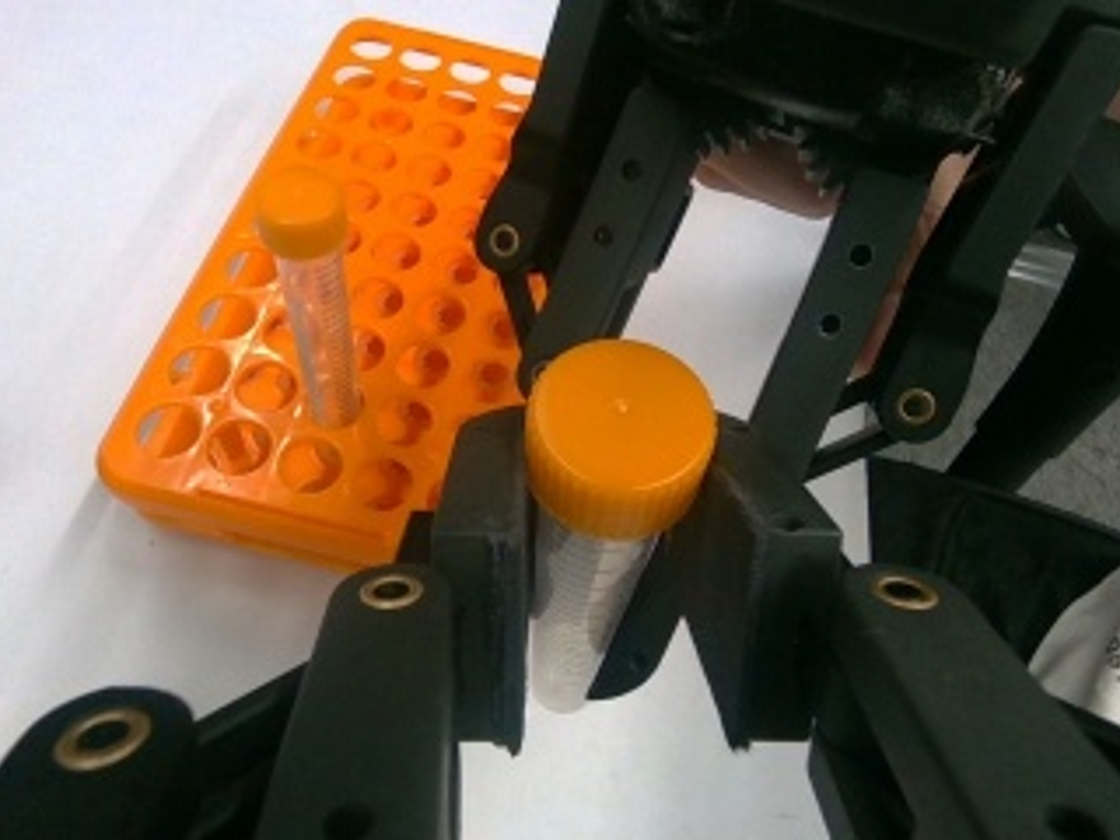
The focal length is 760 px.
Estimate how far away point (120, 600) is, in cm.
25.0
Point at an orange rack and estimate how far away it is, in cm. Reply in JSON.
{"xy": [218, 460], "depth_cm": 23.0}
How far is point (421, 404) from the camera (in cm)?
24.5
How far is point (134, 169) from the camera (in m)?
0.343
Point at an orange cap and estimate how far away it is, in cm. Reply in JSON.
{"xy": [621, 418], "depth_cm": 8.6}
